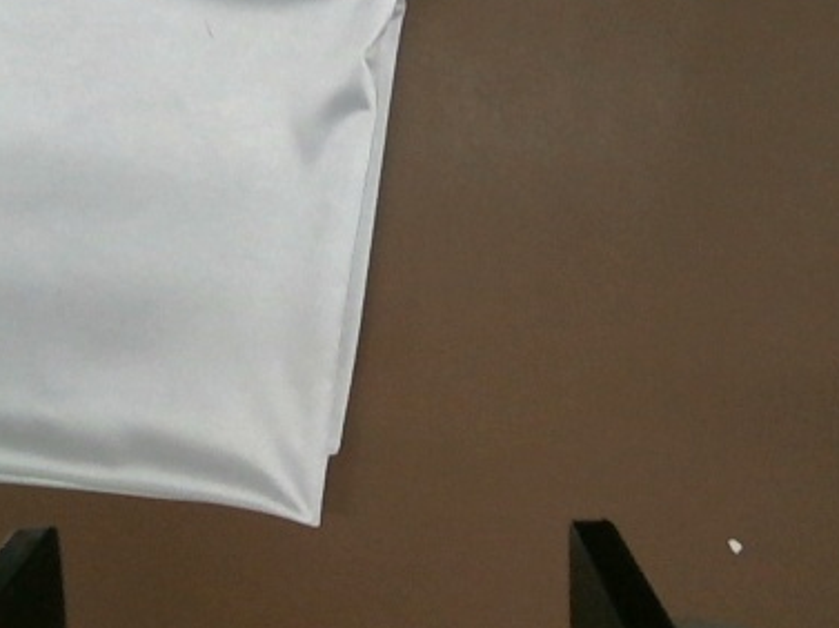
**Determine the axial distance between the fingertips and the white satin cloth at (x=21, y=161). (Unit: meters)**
0.357 m

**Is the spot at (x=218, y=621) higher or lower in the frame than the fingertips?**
lower

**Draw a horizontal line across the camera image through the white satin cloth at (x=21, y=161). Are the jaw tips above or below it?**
below

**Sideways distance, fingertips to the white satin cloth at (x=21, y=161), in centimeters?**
19.6 cm to the left

